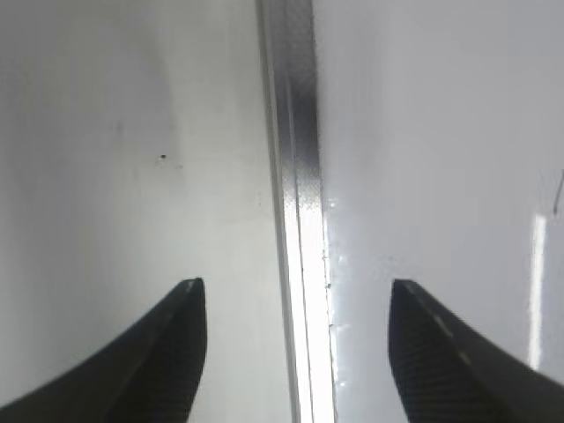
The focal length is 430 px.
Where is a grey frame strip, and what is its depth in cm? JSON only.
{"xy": [288, 43], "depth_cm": 17.6}
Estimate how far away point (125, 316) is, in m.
0.200
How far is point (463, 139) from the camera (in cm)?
19.5
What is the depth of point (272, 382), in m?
0.219
